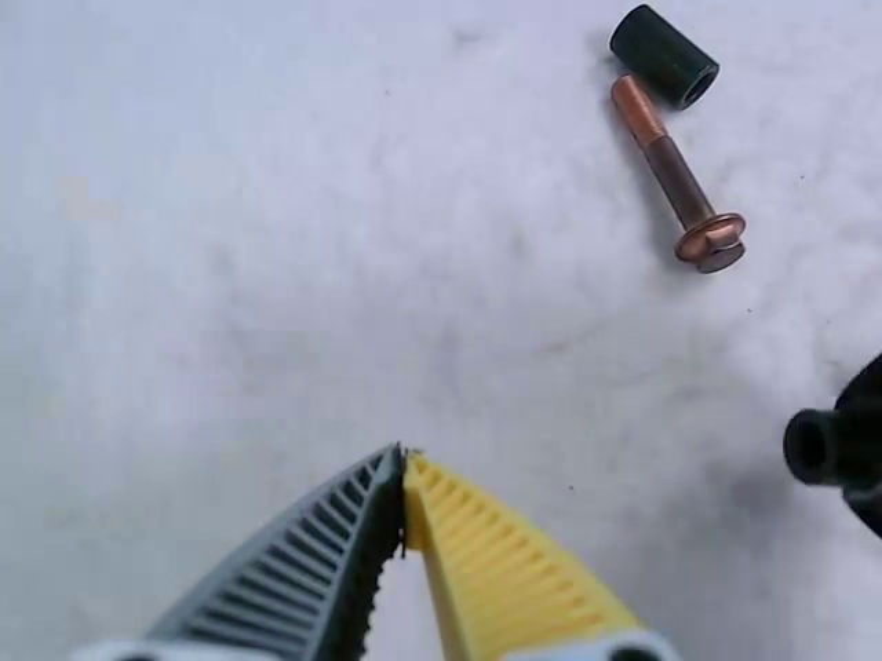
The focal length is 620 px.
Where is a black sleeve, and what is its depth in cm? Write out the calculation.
Pixel: (662, 57)
Edges: (621, 23), (703, 92)
Size in pixels = √((703 - 621)² + (92 - 23)²) = 107 px
True size ≈ 3.6 cm
Depth = focal length · true size / size in pixels = 620 · 3.6 / 107 = 20.9 cm
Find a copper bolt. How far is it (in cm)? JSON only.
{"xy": [678, 171], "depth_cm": 19.1}
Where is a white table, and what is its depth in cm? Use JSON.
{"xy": [250, 248], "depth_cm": 19.0}
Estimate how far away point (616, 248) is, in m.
0.189
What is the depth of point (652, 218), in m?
0.194
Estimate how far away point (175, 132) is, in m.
0.206
